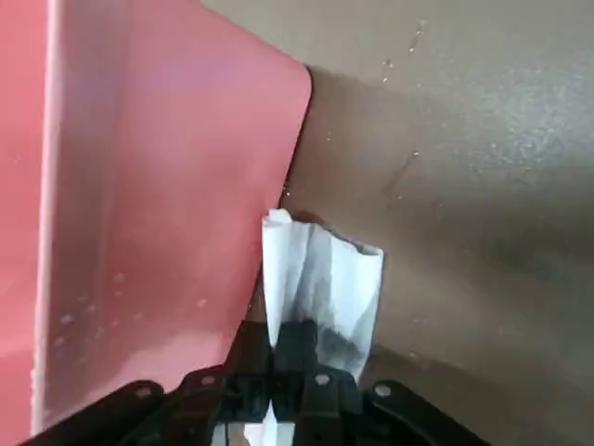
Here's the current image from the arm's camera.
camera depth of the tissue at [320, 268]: 15.7 centimetres
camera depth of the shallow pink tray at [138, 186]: 10.2 centimetres
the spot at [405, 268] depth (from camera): 13.8 centimetres
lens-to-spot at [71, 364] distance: 10.7 centimetres
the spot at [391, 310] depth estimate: 14.4 centimetres
